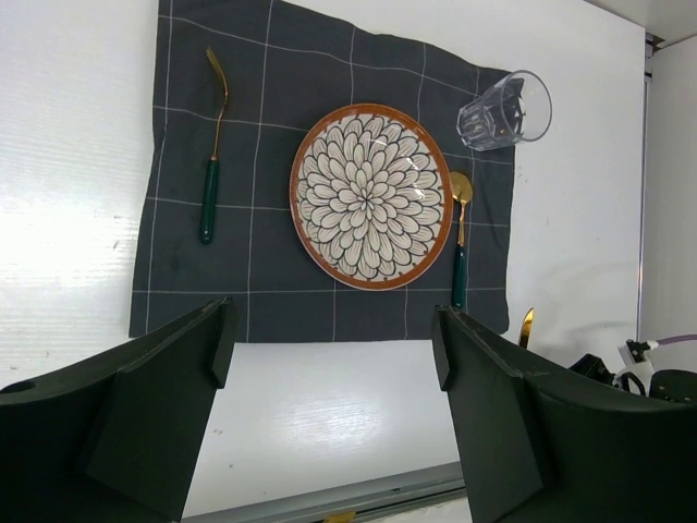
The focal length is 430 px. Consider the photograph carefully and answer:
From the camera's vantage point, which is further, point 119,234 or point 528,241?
point 528,241

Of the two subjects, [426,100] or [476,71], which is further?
[476,71]

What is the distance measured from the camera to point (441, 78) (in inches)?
21.26

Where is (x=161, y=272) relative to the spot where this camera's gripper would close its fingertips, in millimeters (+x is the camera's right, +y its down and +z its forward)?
(-174, -9, 260)

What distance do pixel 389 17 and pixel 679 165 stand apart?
23.98 inches

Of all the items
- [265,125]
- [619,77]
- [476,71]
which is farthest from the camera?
[619,77]

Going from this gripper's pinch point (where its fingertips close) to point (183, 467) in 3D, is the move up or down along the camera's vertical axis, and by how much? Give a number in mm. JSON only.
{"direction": "down", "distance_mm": 37}

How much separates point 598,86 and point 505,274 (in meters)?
0.367

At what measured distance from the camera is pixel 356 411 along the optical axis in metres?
0.509

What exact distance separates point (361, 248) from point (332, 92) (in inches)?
7.03

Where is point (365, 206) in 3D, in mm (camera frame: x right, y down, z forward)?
(20, -69, 501)

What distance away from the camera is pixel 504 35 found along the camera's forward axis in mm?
599

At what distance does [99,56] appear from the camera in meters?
0.387

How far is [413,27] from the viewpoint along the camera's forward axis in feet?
1.744

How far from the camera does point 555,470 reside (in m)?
0.067

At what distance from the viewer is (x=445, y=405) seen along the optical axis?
56.7cm

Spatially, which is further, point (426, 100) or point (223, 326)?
point (426, 100)

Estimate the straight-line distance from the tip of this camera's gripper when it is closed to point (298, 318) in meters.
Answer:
0.329

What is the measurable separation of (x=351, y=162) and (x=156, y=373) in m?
0.422

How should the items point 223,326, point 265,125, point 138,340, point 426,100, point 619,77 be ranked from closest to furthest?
point 138,340 < point 223,326 < point 265,125 < point 426,100 < point 619,77

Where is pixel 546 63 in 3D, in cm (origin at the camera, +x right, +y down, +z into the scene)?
(29.7, -30.3, 63.7)

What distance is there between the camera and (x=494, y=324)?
595 mm

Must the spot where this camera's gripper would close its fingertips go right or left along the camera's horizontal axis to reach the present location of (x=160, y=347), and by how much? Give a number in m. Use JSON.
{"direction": "left", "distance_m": 0.039}

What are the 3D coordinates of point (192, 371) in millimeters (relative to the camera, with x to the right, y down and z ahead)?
(-44, 29, 119)

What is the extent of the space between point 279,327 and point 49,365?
0.691 feet

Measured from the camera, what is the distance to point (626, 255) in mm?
731

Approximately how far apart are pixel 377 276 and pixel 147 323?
244mm
